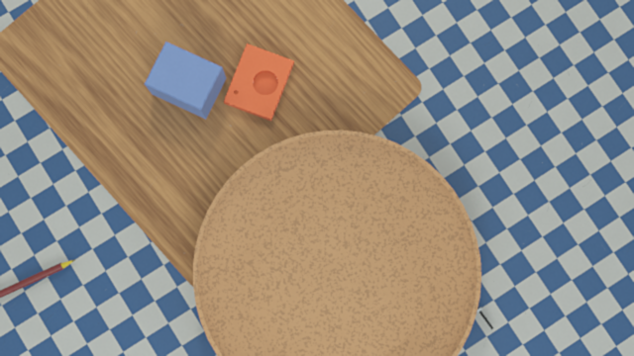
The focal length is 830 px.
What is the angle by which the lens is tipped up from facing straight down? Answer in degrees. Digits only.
8
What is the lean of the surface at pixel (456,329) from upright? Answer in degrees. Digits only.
47
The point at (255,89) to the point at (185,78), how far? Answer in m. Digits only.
0.078
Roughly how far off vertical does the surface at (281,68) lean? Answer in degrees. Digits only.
90
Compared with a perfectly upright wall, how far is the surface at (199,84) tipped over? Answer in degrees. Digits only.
90
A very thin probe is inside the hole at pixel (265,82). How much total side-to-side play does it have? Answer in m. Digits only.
0.026
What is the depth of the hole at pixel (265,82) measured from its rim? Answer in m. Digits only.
0.007
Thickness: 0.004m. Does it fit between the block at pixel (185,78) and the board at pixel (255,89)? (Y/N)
Y
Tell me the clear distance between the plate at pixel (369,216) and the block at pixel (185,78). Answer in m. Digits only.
0.067
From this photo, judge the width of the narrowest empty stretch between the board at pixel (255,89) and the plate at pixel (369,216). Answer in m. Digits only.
0.040
